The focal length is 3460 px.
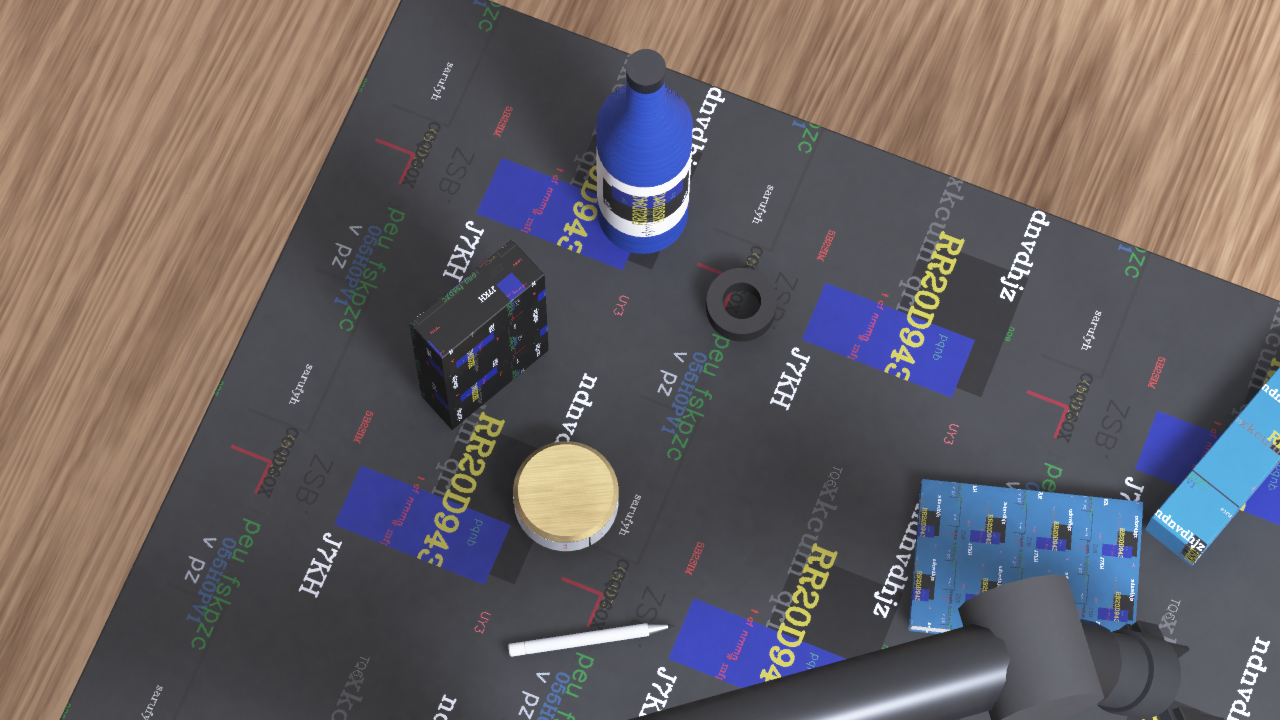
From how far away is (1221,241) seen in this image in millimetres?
3701

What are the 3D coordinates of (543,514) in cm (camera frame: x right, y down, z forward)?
(-7.7, 12.4, 277.1)

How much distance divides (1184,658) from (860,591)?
0.265 meters

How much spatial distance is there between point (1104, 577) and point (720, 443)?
329 millimetres

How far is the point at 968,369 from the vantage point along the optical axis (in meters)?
2.850

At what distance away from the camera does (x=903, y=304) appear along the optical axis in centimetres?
286.8

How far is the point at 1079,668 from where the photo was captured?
2476 millimetres

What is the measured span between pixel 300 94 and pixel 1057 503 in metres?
1.253

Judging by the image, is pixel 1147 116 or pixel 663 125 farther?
pixel 1147 116

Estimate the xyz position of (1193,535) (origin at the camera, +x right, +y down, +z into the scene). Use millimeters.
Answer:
(443, 140, 2767)

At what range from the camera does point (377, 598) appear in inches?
109.59

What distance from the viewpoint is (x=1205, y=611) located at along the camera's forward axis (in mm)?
2785

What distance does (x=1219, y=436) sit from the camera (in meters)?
2.833

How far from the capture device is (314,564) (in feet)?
9.161

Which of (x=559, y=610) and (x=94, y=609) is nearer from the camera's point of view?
(x=559, y=610)

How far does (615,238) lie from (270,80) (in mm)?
984

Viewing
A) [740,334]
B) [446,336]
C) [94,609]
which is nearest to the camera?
[446,336]
